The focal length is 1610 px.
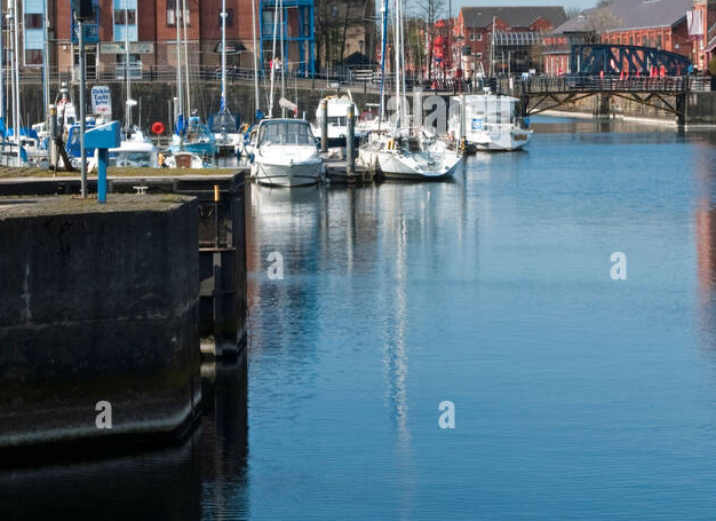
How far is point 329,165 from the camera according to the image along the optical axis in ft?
222

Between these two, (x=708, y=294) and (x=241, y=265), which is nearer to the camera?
(x=241, y=265)

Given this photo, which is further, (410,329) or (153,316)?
(410,329)

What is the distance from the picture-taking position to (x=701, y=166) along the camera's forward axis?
7724 cm

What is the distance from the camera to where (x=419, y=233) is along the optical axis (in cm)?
4935

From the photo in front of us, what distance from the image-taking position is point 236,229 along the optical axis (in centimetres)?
2756

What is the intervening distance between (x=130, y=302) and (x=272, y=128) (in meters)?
46.7

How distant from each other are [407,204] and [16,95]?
19.8 m

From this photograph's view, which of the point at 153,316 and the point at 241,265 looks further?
the point at 241,265

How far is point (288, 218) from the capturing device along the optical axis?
54377mm

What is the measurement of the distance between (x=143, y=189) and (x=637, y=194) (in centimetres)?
3688

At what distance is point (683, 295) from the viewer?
35.0 meters

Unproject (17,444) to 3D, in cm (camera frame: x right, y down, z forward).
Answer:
(-414, 223, 2003)

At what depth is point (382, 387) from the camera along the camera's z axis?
26.3 m

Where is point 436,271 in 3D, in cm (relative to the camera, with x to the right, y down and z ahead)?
(195, 28, 4006)

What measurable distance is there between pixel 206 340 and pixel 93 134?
5410mm

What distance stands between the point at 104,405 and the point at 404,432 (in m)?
4.62

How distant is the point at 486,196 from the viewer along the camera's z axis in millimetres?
62836

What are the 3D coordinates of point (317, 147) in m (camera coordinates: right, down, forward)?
(-1.67, -4.66, 66.17)

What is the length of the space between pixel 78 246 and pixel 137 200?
122 inches

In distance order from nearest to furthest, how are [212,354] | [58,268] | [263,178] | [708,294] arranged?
1. [58,268]
2. [212,354]
3. [708,294]
4. [263,178]

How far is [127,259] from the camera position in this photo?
67.8ft

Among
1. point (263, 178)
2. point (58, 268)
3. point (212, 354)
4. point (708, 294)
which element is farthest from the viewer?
point (263, 178)
